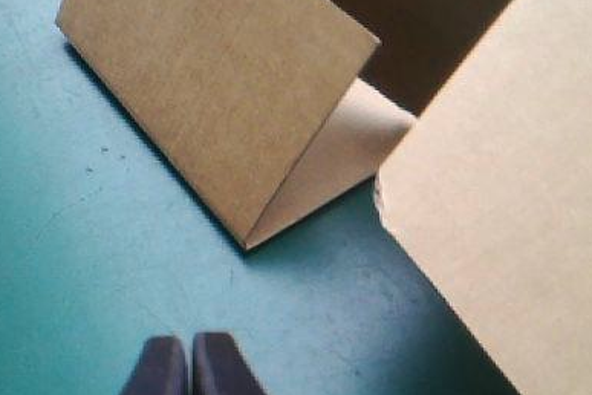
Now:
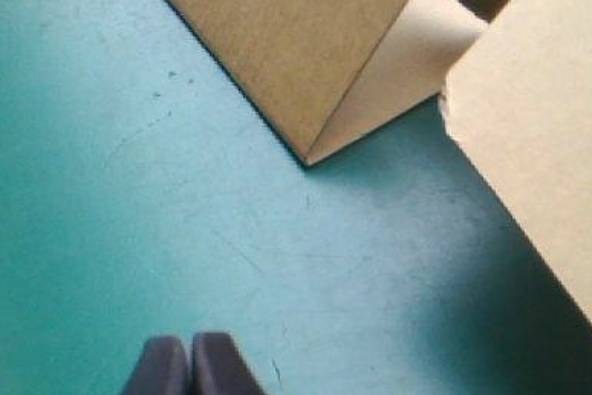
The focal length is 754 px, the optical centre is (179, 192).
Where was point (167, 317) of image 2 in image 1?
[93, 394]
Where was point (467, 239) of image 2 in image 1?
[381, 315]
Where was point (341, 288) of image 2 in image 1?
[263, 363]
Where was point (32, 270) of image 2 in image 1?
out of view
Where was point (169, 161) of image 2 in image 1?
[99, 235]
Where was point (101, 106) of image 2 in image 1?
[34, 180]
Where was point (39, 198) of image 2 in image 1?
out of view
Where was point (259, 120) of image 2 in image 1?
[187, 196]
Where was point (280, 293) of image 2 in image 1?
hidden
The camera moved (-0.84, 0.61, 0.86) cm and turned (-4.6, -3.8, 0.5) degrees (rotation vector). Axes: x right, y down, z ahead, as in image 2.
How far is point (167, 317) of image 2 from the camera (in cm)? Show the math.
Match in image 1: (93, 394)
Lens distortion: small
With the camera's turn undone = (93, 394) rotated by (4.6, 3.8, -0.5) degrees = (146, 330)
Parallax in x = 146 - 167 = -21 px
Pixels from centre = 146 - 179 = -33 px
Depth = (focal length · move right - pixels from centre · move ahead) / parallax = (754 · (-0.84) - (-33) · 0.86) / (-21) = (-633.36 - (-28.38)) / (-21) = -604.98 / (-21) = 28.8 cm
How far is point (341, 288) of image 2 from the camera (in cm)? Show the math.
Match in image 1: (263, 363)
Lens distortion: small
With the camera's turn undone = (263, 363) rotated by (4.6, 3.8, -0.5) degrees = (314, 301)
Parallax in x = 314 - 341 = -27 px
Pixels from centre = 314 - 179 = 135 px
Depth = (focal length · move right - pixels from centre · move ahead) / parallax = (754 · (-0.84) - 135 · 0.86) / (-27) = (-633.36 - 116.1) / (-27) = -749.46 / (-27) = 27.8 cm
